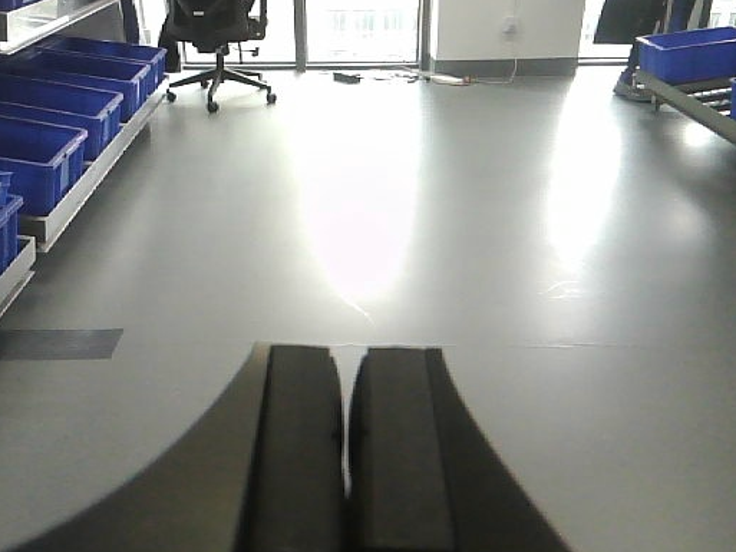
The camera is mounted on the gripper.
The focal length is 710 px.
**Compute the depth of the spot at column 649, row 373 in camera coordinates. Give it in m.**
about 1.72 meters

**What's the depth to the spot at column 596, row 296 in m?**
about 2.04 meters

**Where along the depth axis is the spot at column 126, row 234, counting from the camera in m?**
about 2.40 meters

